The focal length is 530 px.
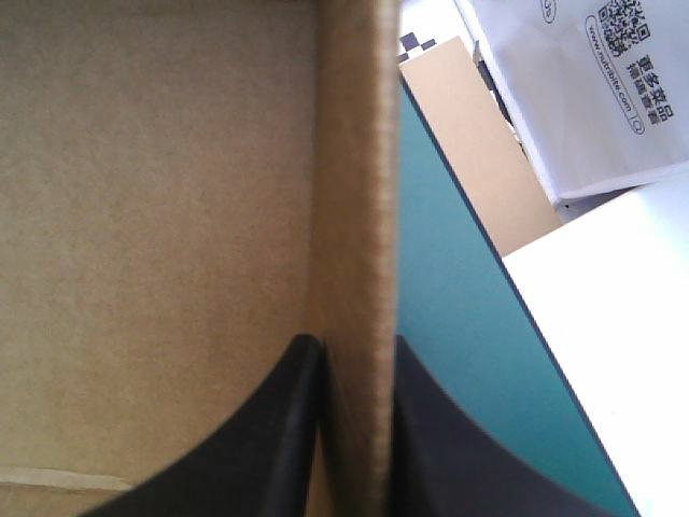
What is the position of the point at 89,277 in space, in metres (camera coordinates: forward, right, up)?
(0.161, -0.076, -0.013)

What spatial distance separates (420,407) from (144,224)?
4.18 inches

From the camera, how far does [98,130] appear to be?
6.17 inches

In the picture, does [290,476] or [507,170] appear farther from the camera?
[507,170]

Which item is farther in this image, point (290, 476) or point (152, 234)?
point (152, 234)

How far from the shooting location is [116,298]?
16.2 centimetres

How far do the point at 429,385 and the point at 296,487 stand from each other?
2.9 centimetres

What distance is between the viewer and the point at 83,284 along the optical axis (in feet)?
0.529

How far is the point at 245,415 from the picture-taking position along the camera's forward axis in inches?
3.31

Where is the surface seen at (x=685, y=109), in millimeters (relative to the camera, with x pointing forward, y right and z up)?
(264, 168, 61)

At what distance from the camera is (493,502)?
2.45 inches

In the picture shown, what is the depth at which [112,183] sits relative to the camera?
0.158m

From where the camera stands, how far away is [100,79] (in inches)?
6.12

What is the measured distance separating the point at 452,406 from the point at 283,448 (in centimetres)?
3.0

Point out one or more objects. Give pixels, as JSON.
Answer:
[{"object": "printed label", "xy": [586, 98]}]

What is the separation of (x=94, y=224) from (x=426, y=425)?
12.0cm

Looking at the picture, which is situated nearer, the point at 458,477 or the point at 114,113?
the point at 458,477

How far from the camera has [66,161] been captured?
0.157m
